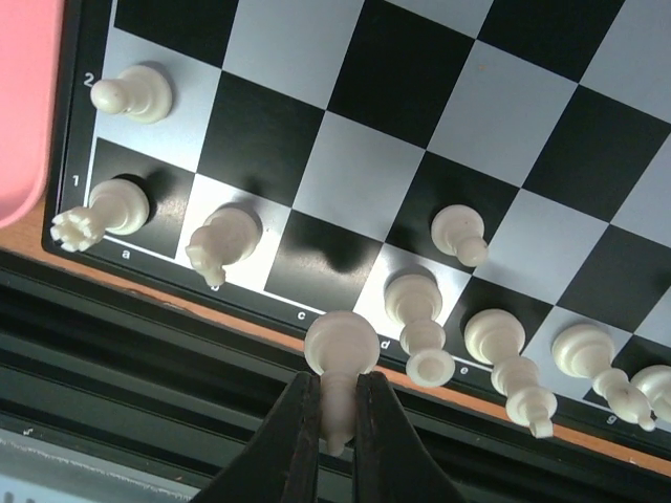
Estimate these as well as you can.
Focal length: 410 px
Operator: 0.07 m — is point (51,94) closer than that to the camera? Return a boolean.
Robot: False
Operator: How far is it from point (259,358) over to point (469,236)? Roughly is fine. Reply in plain English.
Robot: Straight line: 0.12 m.
Operator: Which is closest to the camera between point (476,322) and point (577,115)? Reply in plain English.
Robot: Point (577,115) is in front.
Operator: If you stretched a string from point (577,115) straight to point (51,94), how long would it be? Roughly is fine. Reply in plain English.
Robot: I'd say 0.15 m.
